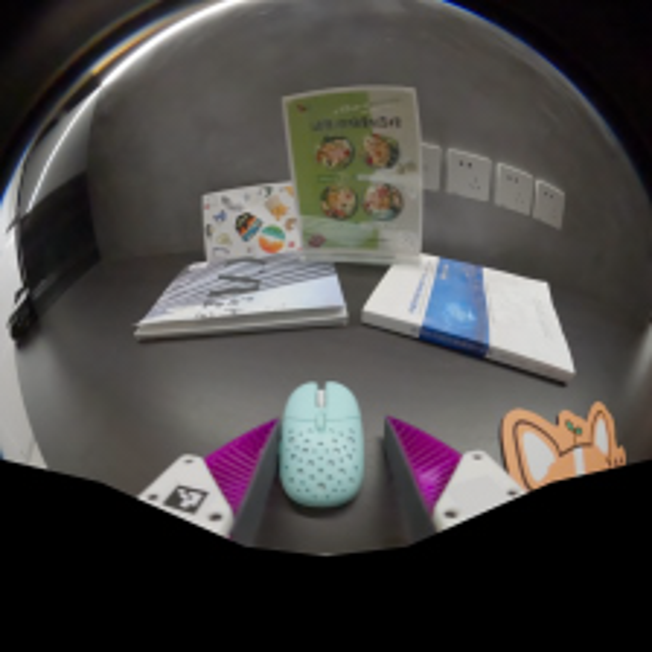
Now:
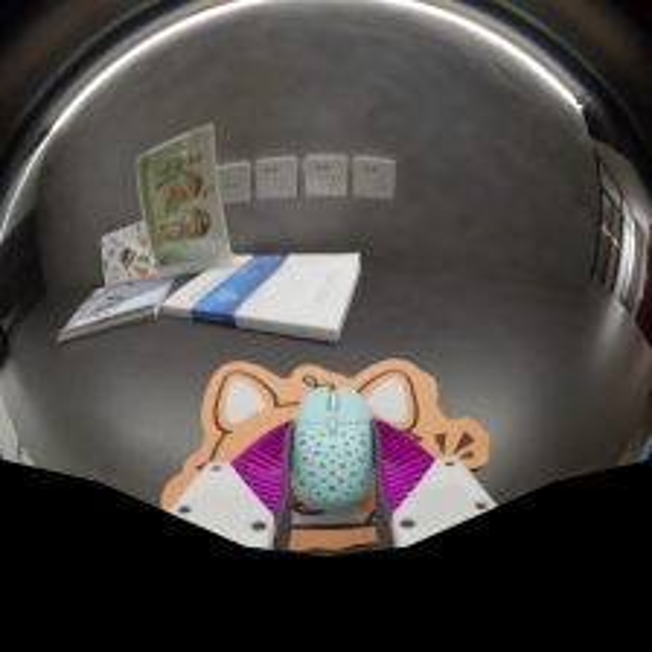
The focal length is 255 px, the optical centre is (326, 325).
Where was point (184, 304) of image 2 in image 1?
[404, 314]
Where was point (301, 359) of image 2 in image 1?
[551, 401]
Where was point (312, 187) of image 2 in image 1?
[502, 197]
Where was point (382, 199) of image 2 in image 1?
[552, 227]
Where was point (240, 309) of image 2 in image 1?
[491, 337]
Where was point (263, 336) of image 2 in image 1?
[515, 373]
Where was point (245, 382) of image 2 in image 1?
[533, 434]
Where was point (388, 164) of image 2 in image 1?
[559, 194]
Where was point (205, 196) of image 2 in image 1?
[400, 172]
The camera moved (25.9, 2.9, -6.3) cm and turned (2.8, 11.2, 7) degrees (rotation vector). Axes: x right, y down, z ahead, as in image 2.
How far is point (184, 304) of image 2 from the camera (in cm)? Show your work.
In image 1: (404, 314)
Lens distortion: too large to triangulate
Estimated depth ~ 36.0 cm
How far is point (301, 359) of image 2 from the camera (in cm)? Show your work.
In image 1: (551, 401)
Lens distortion: too large to triangulate
Estimated depth ~ 29.2 cm
